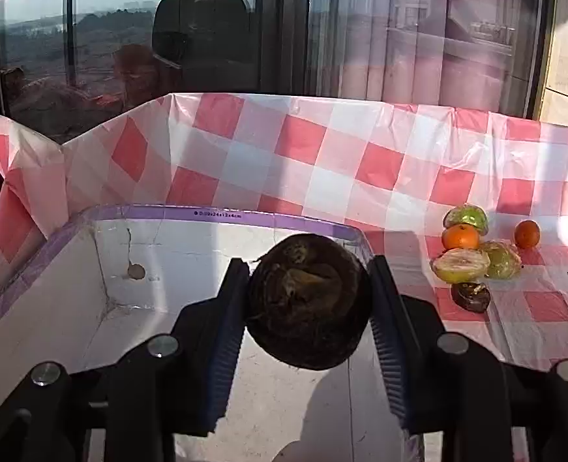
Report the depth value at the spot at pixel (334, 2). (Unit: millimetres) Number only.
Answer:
560
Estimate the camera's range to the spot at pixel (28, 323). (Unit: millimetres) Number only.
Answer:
251
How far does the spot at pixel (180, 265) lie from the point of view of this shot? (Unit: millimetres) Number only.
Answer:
361
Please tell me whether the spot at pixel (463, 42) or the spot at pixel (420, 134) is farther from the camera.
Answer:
spot at pixel (463, 42)
